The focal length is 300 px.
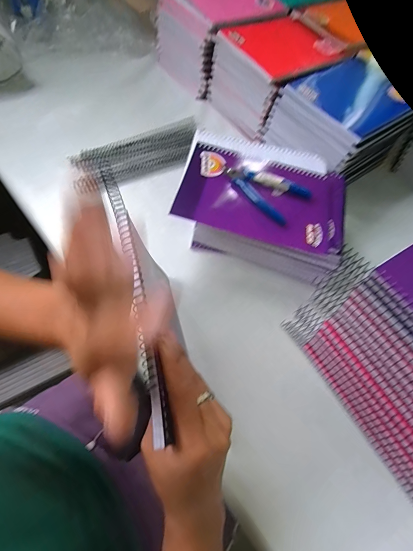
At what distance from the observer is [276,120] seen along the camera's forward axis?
0.500 meters

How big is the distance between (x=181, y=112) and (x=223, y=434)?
1.964 feet

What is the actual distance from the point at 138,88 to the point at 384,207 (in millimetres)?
530

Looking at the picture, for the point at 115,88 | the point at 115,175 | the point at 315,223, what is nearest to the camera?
the point at 315,223

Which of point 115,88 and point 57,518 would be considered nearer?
point 57,518

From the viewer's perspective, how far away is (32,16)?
593 millimetres

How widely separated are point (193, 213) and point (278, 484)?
0.310m

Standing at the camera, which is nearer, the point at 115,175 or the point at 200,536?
the point at 200,536

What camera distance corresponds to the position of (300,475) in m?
0.316

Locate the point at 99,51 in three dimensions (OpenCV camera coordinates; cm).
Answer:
(-23.6, -49.2, 65.7)

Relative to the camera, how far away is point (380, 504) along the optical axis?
0.310 metres

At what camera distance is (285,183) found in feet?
1.295

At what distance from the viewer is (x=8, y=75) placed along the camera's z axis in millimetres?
550

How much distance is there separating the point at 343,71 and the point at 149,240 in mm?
473

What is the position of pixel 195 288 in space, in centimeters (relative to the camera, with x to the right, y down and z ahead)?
(-1.4, 1.8, 40.3)

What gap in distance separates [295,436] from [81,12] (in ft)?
2.846

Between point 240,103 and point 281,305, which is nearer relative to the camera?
point 281,305

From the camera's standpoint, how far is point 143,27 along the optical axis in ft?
2.192

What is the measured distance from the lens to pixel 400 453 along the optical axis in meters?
0.301

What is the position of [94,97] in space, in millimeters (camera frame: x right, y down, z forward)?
(-215, -340, 573)

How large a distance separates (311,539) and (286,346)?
19.0 cm

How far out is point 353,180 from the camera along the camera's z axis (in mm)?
554

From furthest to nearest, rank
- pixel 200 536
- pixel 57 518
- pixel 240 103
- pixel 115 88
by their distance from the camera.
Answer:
pixel 115 88, pixel 240 103, pixel 57 518, pixel 200 536
